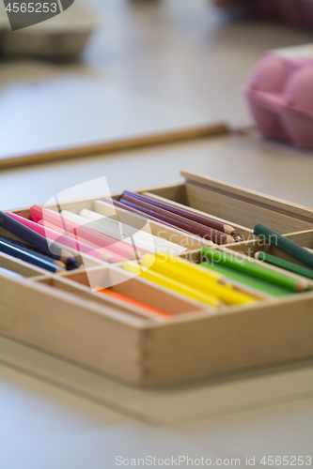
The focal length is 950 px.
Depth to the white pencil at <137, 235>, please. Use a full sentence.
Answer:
The white pencil at <137, 235> lies at roughly 43 in from the camera.
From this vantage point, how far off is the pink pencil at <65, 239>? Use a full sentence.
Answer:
In this image, the depth of the pink pencil at <65, 239> is roughly 42 in.
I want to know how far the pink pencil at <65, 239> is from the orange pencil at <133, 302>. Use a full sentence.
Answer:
Going straight from the pink pencil at <65, 239> to the orange pencil at <133, 302> covers 6 in.
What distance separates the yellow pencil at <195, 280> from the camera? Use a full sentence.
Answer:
The yellow pencil at <195, 280> lies at roughly 38 in from the camera.
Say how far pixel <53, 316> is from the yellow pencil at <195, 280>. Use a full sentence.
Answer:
The direct distance between pixel <53, 316> and the yellow pencil at <195, 280> works out to 6 in.
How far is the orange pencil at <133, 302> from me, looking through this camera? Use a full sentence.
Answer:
The orange pencil at <133, 302> is at a depth of 37 in.
